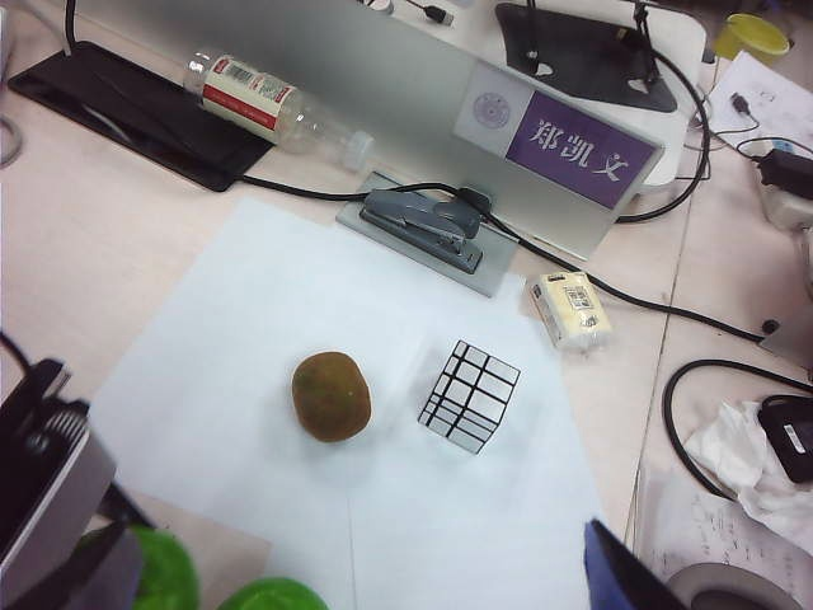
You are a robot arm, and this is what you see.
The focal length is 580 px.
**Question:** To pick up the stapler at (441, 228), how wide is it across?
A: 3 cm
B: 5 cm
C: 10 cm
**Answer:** B

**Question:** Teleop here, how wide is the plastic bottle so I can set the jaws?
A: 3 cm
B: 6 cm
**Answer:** B

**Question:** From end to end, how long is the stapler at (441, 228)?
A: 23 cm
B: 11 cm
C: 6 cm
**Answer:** B

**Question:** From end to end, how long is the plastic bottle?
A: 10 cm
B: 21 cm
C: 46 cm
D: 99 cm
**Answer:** B

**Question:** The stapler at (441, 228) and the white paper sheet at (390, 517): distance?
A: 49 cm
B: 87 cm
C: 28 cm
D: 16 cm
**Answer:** C

